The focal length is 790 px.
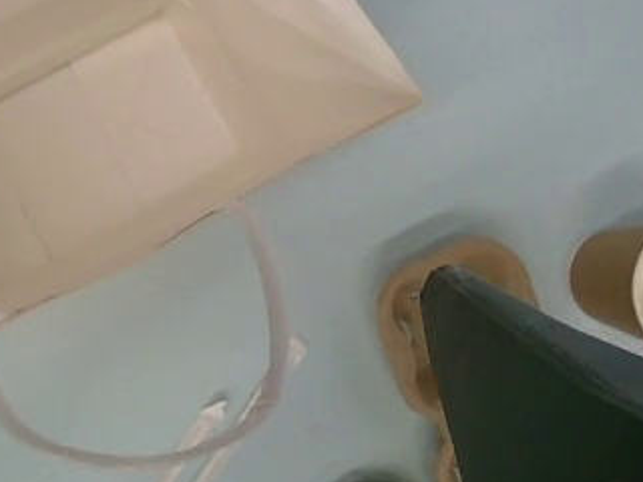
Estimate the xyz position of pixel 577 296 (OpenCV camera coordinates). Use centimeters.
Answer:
(17.5, 3.7, 57.9)

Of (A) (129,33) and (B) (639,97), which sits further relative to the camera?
(B) (639,97)

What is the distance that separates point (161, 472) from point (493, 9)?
389 mm

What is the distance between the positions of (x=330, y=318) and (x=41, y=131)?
226 millimetres

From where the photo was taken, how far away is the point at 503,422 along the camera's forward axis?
0.118 metres

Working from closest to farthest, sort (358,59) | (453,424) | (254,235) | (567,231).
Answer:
(453,424) → (358,59) → (254,235) → (567,231)

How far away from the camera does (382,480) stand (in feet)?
1.812

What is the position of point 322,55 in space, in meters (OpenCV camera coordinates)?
(0.000, -0.069, 0.292)

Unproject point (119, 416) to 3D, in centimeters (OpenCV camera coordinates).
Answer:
(-13.0, 11.3, 49.8)

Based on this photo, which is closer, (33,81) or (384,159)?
(33,81)

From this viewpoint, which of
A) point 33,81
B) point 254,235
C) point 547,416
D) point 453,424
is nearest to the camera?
point 547,416

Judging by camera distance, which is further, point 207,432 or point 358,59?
point 207,432

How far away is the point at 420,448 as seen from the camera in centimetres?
55.9

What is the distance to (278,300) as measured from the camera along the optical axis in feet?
1.726

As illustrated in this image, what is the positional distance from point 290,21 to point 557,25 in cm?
34.0

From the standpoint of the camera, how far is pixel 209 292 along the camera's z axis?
512mm

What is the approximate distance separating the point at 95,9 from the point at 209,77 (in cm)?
12.1

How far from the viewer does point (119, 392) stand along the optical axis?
497mm

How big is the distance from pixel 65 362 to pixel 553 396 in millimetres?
433

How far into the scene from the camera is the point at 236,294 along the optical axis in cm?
51.7

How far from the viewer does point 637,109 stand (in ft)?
1.968

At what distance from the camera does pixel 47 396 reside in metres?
0.484

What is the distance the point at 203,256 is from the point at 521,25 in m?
0.278
